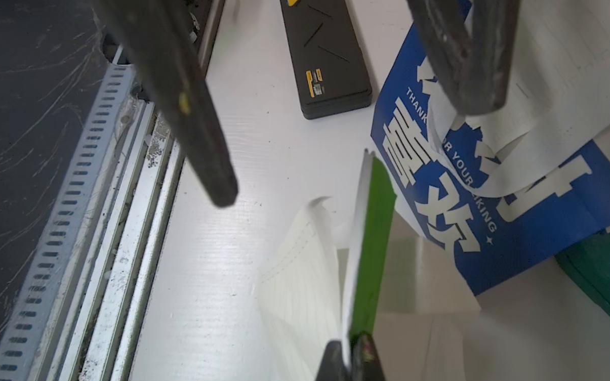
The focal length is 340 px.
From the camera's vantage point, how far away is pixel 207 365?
34.9cm

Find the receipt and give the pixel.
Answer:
[299,286]

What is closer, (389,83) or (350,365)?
(350,365)

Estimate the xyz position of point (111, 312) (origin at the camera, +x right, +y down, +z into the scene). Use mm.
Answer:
(-194, 115, 380)

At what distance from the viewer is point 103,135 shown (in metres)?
0.46

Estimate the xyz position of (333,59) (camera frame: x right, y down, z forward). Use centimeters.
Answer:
(3.8, -15.7, 42.2)

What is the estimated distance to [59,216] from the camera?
42.4 cm

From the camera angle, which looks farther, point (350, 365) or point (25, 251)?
point (25, 251)

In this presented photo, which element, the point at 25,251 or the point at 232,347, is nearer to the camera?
the point at 232,347

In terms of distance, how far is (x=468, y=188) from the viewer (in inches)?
10.45

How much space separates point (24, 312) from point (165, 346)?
154 mm

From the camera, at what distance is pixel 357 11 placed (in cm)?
47.6

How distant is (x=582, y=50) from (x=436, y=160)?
5.23 inches

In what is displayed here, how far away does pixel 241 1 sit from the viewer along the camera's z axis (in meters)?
0.51

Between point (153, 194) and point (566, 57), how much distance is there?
413mm

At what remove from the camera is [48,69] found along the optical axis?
508mm

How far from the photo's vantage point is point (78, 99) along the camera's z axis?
482 millimetres

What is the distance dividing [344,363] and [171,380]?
31.9 centimetres
